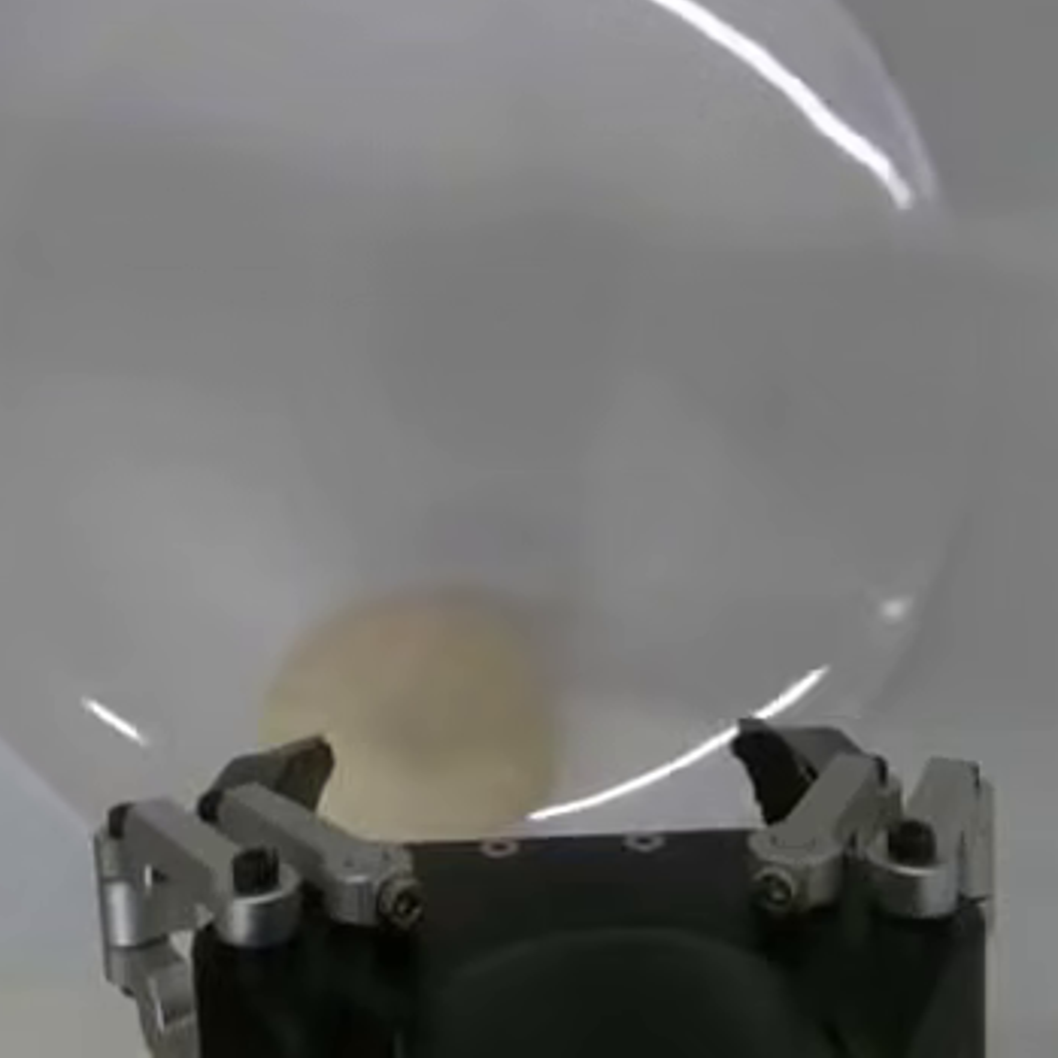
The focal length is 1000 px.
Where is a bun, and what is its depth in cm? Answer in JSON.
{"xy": [413, 701], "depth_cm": 29.7}
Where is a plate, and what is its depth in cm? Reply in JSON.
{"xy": [416, 310], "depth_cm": 30.2}
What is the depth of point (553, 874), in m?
0.16
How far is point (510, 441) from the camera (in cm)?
30.5
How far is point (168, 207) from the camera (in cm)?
29.2
